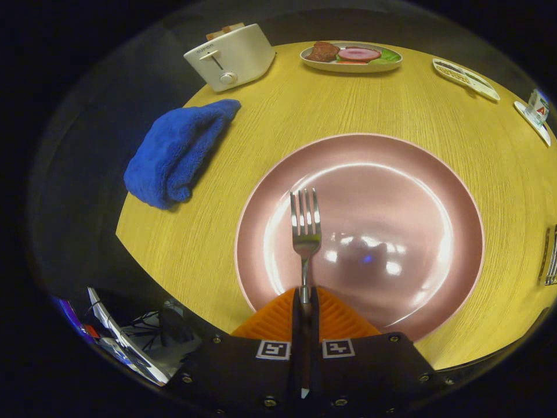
> Compared with point (289, 76), is the round table @ (407, 125) farther from the camera?
A: No B: Yes
A
> State how much farther from the camera point (184, 305) is than point (423, 289).
A: 31.1 cm B: 64.0 cm C: 7.4 cm D: 15.2 cm
C
> Guess how far point (347, 206) is from the lens.
A: 7.6 cm B: 14.8 cm
B
